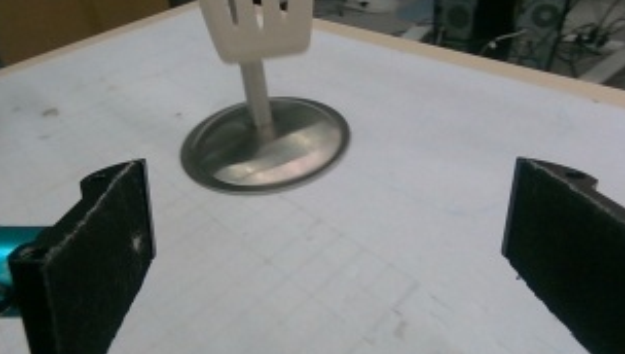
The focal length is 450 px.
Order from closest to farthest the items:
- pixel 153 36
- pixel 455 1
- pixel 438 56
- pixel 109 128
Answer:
1. pixel 109 128
2. pixel 438 56
3. pixel 153 36
4. pixel 455 1

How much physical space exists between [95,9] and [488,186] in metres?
2.085

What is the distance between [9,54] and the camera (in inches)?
69.99

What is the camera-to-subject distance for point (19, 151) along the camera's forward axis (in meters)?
0.416

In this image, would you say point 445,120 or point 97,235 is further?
point 445,120

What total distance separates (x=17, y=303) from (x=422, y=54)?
1.562 feet

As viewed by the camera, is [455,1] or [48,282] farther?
[455,1]

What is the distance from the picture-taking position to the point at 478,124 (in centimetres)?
36.3

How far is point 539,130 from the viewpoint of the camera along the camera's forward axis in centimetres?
34.6

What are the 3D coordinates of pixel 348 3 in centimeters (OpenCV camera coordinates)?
(20.7, -101.7, 260.4)

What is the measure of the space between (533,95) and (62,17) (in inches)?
79.95

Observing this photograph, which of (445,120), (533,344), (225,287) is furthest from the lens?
(445,120)

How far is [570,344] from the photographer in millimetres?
212

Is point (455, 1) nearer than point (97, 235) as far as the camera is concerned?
No

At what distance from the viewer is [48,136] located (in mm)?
432

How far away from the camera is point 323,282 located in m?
0.254

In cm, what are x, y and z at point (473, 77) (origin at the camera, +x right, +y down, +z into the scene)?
(15.0, -9.4, 42.6)

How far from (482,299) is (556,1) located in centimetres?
149.4

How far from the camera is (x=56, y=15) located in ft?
5.987

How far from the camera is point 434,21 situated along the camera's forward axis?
5.427ft

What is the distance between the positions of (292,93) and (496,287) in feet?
0.894

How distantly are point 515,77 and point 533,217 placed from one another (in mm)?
364

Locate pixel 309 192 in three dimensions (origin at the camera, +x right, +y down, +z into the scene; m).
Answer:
(-0.003, 0.011, 0.322)
